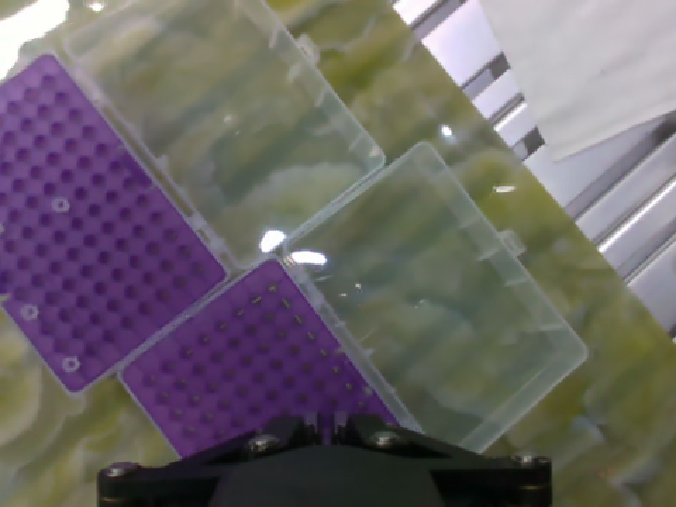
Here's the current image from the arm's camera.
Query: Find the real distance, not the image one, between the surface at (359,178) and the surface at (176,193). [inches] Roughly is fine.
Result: 3
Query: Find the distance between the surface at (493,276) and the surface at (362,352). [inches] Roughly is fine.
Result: 3
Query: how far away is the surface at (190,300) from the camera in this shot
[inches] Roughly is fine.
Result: 10
